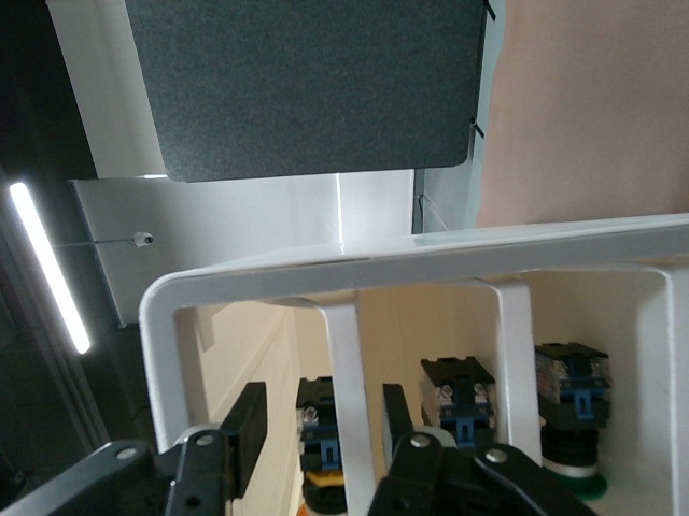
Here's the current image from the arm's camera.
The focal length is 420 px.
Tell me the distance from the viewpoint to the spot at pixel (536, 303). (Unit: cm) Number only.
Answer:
24.5
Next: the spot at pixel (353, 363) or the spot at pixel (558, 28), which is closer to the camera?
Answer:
spot at pixel (353, 363)
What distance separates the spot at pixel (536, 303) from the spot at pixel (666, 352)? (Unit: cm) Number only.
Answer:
7.9
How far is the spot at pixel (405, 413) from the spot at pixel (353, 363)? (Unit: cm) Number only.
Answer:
2.7
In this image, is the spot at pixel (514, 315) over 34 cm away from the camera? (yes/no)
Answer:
No.
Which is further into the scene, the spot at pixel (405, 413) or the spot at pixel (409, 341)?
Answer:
spot at pixel (409, 341)
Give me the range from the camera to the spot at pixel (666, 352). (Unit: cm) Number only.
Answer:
17.0
